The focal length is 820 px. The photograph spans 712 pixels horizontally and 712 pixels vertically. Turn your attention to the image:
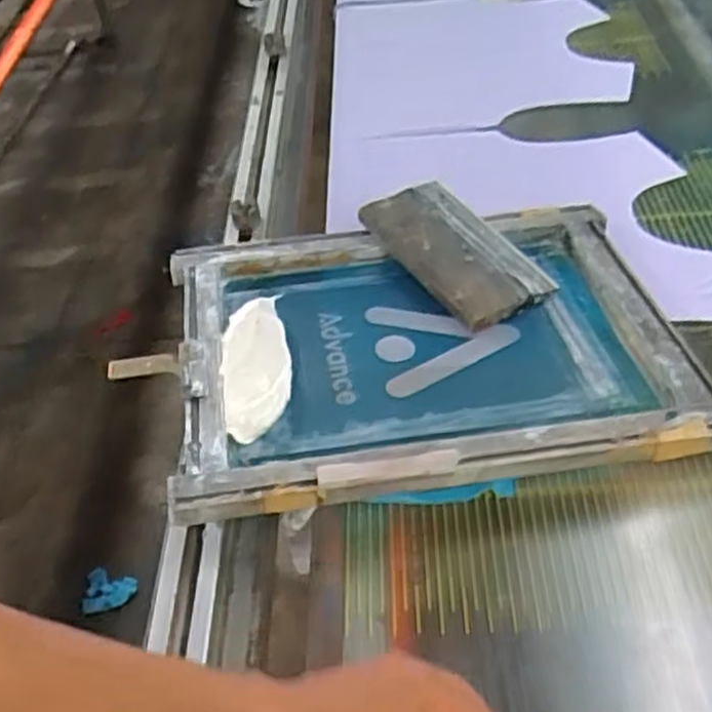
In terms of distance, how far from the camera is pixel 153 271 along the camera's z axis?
2121 mm

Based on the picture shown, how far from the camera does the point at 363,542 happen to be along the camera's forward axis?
74.6 cm

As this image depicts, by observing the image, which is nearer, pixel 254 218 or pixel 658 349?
pixel 658 349

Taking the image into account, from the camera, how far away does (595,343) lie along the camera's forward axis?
85.6 centimetres

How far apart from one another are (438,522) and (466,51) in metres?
1.141

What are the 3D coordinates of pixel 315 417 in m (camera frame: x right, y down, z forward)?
(-0.039, 0.059, 0.793)

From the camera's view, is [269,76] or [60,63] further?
[60,63]

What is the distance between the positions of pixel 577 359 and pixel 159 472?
115.5 centimetres

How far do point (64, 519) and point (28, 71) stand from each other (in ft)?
4.928

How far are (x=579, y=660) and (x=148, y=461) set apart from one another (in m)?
1.267

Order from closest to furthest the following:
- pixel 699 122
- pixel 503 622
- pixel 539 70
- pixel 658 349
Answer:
pixel 503 622 < pixel 658 349 < pixel 699 122 < pixel 539 70

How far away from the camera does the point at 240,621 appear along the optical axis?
707 millimetres

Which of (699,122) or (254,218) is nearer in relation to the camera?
(254,218)

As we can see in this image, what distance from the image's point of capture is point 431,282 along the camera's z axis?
2.963 ft

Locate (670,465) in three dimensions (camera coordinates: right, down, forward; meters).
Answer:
(0.281, 0.098, 0.742)

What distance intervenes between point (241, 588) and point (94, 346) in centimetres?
130.3

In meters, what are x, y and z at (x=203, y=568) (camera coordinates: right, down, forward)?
(-0.133, 0.185, 0.713)

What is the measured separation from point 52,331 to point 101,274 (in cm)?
23.9

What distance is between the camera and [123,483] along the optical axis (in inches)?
69.65

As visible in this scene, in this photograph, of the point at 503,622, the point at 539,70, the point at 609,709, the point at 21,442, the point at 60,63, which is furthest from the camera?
the point at 60,63

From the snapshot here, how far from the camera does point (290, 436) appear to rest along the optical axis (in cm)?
77.1

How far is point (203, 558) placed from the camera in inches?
28.10

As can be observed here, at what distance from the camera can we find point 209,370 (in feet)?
2.618
